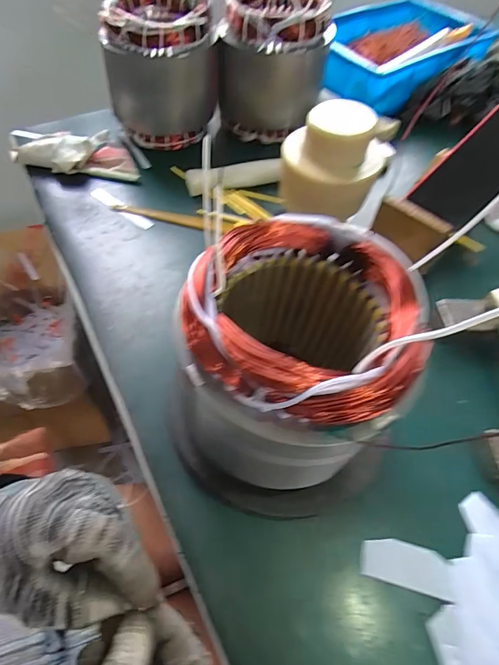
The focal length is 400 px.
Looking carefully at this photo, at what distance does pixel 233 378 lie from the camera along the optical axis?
223mm

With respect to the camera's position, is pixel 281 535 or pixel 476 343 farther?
pixel 476 343

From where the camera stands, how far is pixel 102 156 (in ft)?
1.76

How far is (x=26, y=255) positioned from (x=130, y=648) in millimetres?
989

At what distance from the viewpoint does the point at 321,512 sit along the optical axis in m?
0.33

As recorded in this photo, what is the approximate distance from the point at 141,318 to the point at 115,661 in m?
0.30

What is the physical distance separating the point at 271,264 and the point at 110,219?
29.8cm

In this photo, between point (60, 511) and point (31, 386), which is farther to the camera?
point (31, 386)

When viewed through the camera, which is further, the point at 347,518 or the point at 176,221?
the point at 176,221

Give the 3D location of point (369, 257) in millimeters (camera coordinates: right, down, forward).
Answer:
(71, -48, 261)

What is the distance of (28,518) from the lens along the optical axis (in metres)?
0.20

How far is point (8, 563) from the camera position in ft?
0.65

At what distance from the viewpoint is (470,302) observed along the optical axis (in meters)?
0.44

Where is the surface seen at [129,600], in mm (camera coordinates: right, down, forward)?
(-64, 137, 204)

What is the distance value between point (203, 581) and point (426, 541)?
6.90 inches

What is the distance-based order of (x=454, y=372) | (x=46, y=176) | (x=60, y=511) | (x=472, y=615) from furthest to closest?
(x=46, y=176) > (x=454, y=372) > (x=472, y=615) > (x=60, y=511)

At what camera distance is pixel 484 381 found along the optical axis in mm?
417

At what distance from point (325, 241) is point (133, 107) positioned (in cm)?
50.2

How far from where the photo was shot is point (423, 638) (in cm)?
30.3

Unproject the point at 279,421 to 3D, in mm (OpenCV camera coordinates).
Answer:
(13, 48, 227)

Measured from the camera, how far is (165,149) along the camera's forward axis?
1.880 ft

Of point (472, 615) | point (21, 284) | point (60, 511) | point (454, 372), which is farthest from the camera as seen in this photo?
point (21, 284)

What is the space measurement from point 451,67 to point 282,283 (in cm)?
58.6
